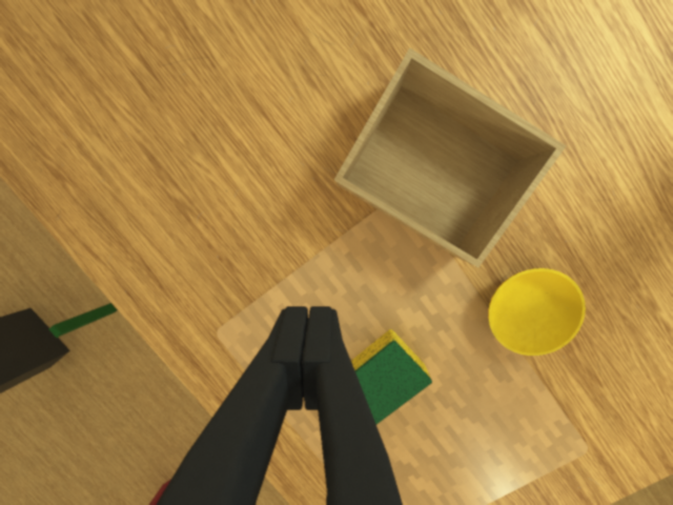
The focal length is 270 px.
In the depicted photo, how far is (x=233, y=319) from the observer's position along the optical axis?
0.343 metres

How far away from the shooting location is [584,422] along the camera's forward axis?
333 millimetres

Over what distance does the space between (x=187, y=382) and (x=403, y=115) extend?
1.412 feet

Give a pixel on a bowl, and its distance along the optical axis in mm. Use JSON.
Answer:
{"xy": [536, 311], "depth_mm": 311}

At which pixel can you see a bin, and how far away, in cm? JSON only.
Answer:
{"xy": [447, 160], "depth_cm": 29.3}

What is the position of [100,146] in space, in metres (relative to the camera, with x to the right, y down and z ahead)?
(-0.282, -0.126, 0.320)

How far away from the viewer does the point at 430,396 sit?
1.118 ft

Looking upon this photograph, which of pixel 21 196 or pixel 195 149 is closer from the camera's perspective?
pixel 195 149

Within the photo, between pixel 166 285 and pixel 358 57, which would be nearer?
pixel 358 57

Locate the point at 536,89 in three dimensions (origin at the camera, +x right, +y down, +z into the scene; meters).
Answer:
(0.209, -0.169, 0.279)

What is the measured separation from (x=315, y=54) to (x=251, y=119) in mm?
98

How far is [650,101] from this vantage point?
274mm

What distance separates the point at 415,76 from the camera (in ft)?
0.824

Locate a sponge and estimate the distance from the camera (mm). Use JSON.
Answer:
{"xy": [389, 375], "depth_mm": 303}

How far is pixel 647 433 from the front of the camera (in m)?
0.330

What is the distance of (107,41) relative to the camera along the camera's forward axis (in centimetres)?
30.1

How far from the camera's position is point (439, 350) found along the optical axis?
331mm

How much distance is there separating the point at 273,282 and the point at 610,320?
0.398 meters

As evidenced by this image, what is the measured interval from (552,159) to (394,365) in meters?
0.251

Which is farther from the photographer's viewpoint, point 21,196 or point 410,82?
point 21,196
